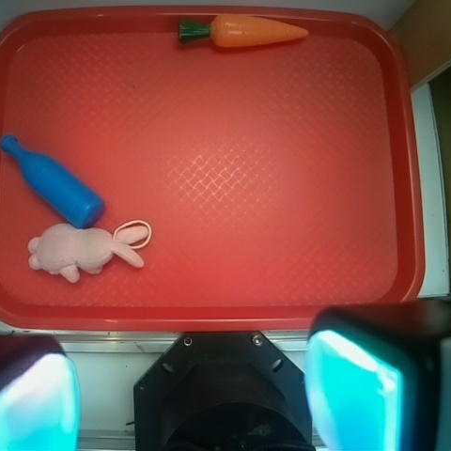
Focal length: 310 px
the bottle depth: 25.5 cm
the bottle_width: 3.2 cm
the bunny distance from lens: 24.8 cm
sensor-to-carrot distance: 28.1 cm
